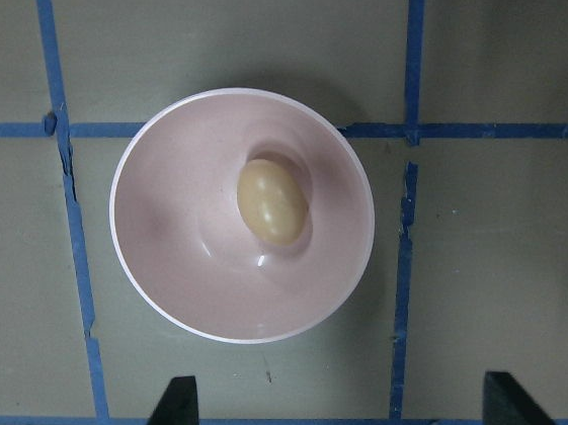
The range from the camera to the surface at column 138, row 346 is 36.6 cm.
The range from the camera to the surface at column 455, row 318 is 34.8 cm.
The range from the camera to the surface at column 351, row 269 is 27.2 cm.
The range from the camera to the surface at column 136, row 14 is 29.7 cm.
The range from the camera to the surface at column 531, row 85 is 29.8 cm.
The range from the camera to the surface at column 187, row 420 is 13.4 cm.
